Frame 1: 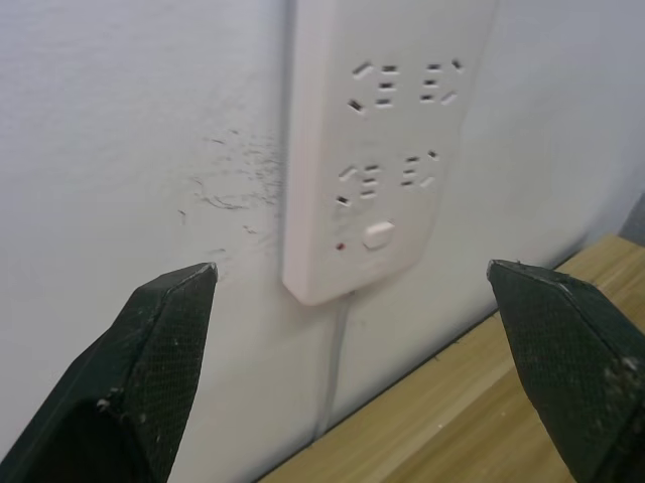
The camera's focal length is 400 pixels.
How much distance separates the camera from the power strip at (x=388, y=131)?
159 mm
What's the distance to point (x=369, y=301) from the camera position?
268 mm
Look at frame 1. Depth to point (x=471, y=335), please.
389 mm
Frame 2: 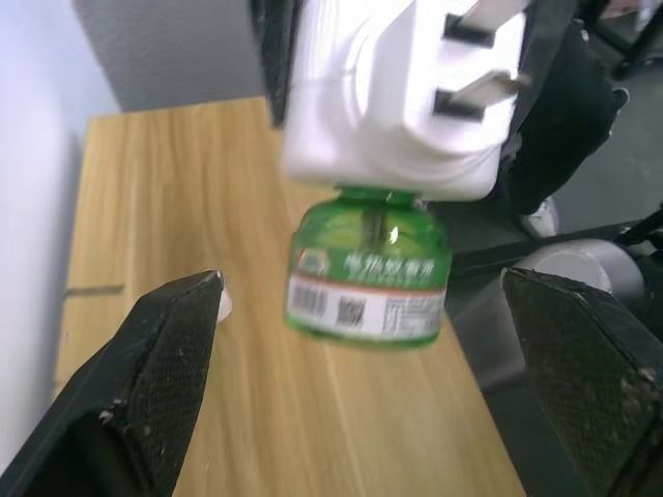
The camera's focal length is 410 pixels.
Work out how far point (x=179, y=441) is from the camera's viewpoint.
71 mm
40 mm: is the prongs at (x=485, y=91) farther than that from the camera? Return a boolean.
true
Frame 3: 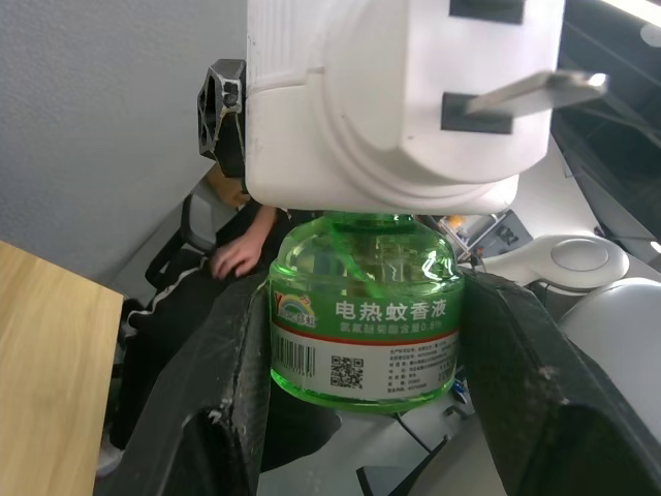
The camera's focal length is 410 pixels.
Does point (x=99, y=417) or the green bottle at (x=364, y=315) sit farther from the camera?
point (x=99, y=417)
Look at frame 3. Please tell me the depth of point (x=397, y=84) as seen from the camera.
63 mm
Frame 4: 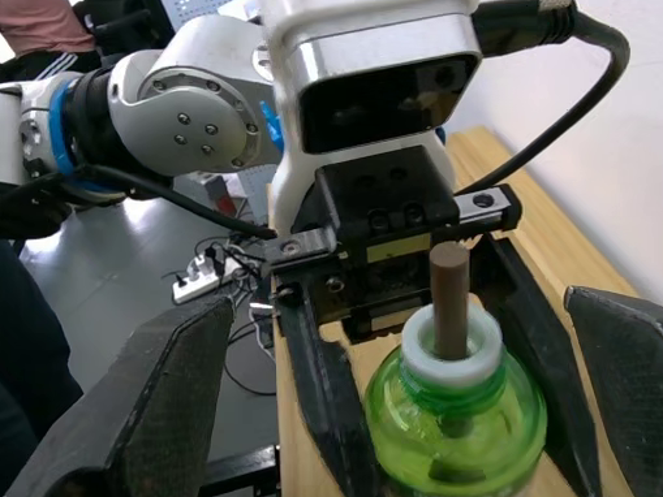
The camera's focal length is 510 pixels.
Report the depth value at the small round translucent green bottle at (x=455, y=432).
108 mm
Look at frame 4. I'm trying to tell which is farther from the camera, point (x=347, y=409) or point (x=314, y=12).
point (x=347, y=409)
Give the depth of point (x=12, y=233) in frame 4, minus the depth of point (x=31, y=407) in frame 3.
-44 mm
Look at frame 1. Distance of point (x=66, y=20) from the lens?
106 mm
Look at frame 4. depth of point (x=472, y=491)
105 mm
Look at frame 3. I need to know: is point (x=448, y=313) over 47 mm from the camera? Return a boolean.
true
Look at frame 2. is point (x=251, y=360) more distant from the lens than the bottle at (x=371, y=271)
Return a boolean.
true
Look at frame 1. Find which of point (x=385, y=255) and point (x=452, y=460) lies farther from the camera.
point (x=452, y=460)
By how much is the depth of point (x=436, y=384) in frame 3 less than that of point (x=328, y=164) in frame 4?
62 mm
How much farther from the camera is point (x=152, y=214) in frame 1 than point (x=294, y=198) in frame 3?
63 mm
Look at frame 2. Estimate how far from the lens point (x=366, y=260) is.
89 mm
